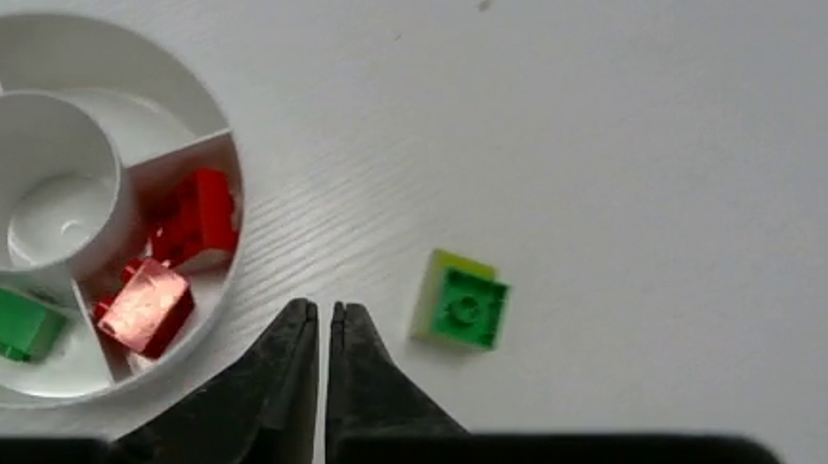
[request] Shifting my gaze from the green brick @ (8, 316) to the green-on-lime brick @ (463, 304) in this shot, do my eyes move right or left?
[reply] right
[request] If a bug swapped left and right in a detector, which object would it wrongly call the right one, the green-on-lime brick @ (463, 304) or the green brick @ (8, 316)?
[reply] the green brick
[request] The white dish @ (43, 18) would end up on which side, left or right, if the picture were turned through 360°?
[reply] left
